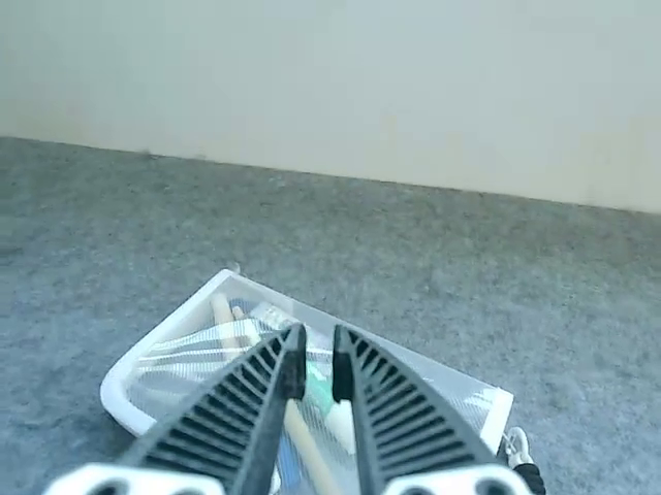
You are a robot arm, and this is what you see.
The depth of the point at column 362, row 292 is 0.372 m.
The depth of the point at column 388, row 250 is 0.419 m.
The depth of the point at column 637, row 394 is 0.322 m.
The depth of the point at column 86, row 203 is 0.436 m.
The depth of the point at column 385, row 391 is 0.099 m.
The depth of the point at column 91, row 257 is 0.378 m.
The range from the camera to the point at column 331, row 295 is 0.366 m.
